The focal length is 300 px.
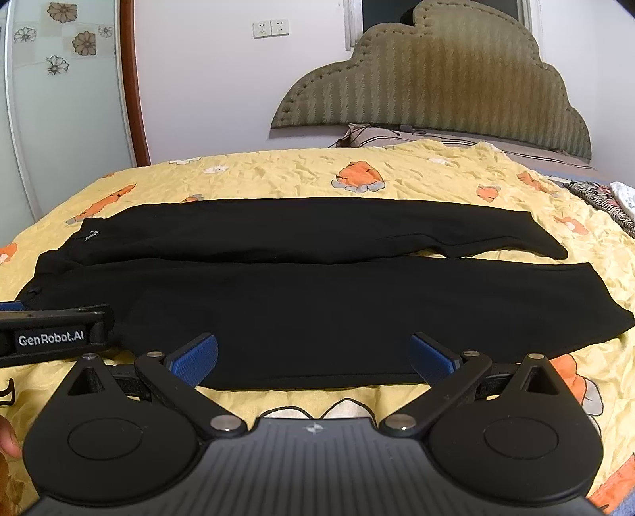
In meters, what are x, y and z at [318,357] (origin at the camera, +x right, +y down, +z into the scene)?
(0.001, 0.060, 0.194)

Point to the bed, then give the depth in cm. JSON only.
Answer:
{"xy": [397, 175], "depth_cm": 54.5}

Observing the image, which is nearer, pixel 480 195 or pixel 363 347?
pixel 363 347

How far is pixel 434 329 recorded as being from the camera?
21.7cm

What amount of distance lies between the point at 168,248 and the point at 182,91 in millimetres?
1359

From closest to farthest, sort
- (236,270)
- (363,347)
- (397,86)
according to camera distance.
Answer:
(363,347), (236,270), (397,86)

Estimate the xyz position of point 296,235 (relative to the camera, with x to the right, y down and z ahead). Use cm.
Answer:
(-2.4, -3.8, 34.3)

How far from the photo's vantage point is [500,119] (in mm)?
1229

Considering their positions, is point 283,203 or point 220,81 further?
point 220,81

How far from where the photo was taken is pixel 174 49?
1084 mm

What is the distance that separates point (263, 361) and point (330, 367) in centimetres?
4.5

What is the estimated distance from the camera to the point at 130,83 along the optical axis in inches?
44.15

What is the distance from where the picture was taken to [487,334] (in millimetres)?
211

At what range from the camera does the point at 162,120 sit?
1298 mm

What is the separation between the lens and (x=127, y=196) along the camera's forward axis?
54.3 cm

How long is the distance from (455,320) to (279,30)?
149.7 cm

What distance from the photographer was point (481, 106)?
120.3cm

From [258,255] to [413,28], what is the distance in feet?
4.69
